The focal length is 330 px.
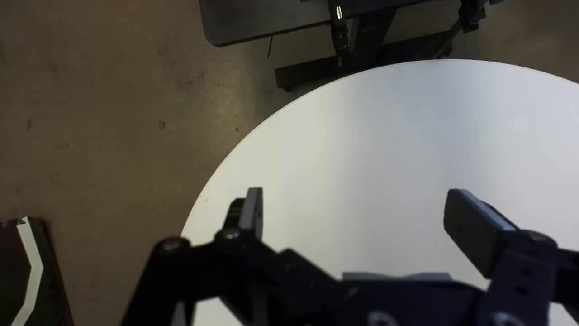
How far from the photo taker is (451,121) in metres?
0.526

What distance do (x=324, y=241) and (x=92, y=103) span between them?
5.106 ft

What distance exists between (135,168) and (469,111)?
1509 millimetres

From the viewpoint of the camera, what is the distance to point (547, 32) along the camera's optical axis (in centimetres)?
140.5

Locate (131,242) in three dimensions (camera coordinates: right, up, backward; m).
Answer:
(-0.755, -0.374, -1.578)

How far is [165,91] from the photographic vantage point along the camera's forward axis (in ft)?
5.232

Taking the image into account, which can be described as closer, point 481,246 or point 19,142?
point 481,246

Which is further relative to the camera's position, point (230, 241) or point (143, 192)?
point (143, 192)

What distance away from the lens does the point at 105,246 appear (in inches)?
62.93

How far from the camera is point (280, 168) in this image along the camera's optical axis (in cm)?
57.6

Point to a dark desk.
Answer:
(267, 21)

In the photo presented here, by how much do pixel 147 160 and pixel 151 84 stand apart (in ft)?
1.207

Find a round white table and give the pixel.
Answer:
[362,136]

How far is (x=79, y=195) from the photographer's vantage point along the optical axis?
1.623m

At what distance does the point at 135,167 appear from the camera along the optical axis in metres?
1.614

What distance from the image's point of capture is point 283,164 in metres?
0.575

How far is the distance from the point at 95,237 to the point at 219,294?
177.9 cm

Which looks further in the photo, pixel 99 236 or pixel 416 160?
pixel 99 236

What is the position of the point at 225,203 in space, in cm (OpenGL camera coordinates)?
(-11.7, -7.1, -59.7)
